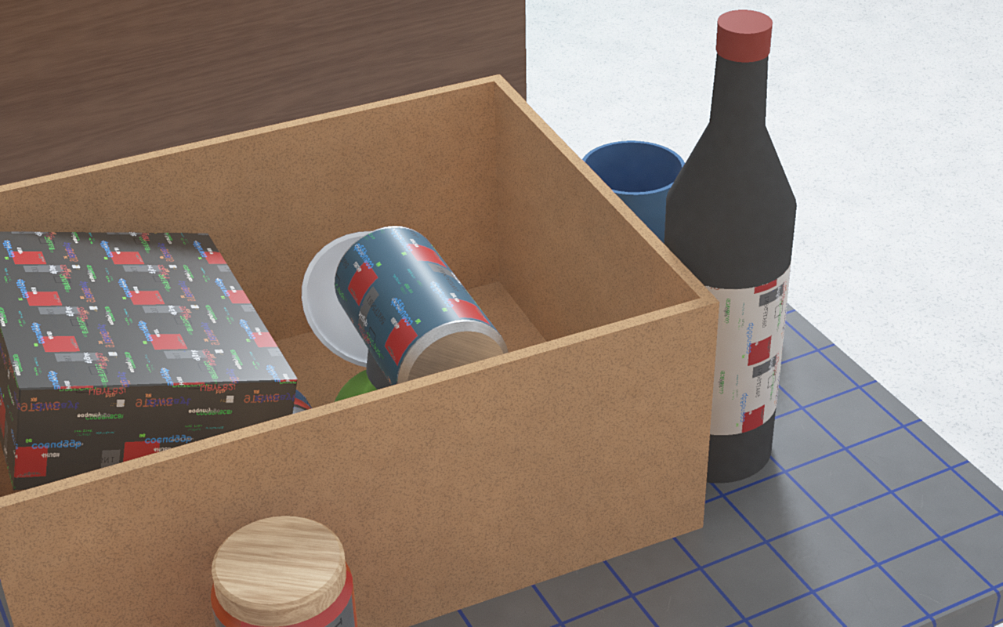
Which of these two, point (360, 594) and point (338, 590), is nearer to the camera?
point (338, 590)

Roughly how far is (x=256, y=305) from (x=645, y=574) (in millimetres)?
346

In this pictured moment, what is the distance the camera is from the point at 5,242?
3.175 ft

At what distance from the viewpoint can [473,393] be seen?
845 millimetres

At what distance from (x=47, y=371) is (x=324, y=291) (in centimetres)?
23.1

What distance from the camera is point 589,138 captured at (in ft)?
9.293

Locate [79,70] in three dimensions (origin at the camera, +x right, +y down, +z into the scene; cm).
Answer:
(-34.0, -19.5, 129.0)

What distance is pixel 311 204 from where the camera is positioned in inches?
43.00

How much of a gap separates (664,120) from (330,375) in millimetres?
1859

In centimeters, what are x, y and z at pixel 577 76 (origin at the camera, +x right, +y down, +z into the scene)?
(14.3, -44.7, 302.3)

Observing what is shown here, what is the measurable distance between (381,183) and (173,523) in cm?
36.6

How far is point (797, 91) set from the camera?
2.959 m

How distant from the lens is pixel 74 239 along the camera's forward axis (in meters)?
0.990

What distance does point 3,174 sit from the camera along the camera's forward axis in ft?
4.287

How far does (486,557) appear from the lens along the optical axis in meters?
0.917

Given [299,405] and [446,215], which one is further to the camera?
[446,215]

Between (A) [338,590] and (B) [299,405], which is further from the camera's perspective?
(B) [299,405]
